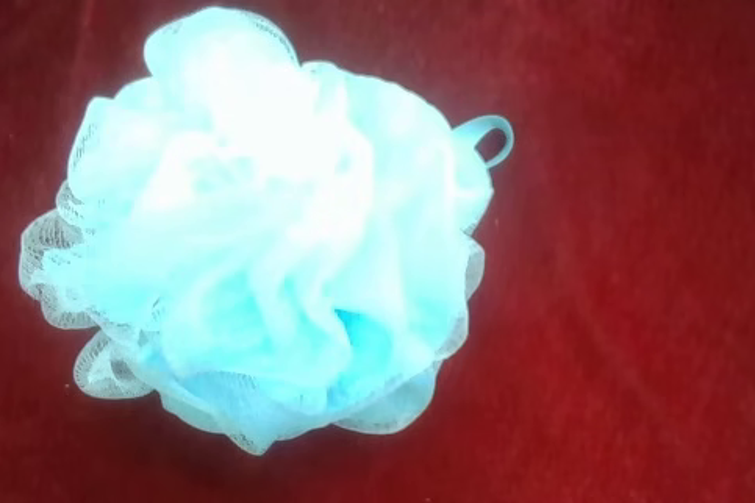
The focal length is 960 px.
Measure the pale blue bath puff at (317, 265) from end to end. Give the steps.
Actual size ≈ 13.6 cm
Edge pixels: (67, 160), (469, 329)
Size in pixels = sqrt((469 - 67)^2 + (329 - 160)^2) = 436 px
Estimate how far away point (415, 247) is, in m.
0.289
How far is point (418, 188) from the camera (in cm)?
28.5
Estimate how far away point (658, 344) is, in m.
0.353
